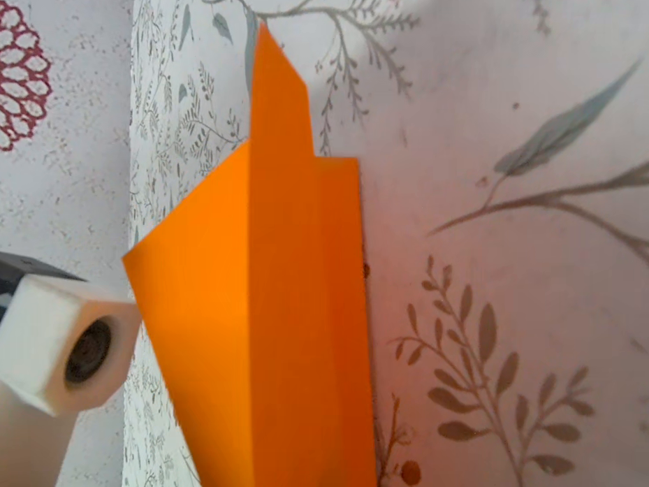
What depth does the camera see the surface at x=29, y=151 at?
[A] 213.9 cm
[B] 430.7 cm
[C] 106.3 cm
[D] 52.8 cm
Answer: D
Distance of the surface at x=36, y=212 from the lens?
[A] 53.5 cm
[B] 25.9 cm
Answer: A
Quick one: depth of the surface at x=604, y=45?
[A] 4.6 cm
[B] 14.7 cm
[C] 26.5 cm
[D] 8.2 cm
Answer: D
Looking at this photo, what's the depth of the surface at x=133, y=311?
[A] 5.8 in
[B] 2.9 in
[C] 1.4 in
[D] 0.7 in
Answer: A
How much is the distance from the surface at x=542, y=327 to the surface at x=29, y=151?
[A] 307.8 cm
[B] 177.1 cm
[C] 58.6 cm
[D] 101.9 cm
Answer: C
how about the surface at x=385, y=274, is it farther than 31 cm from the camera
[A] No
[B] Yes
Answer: A
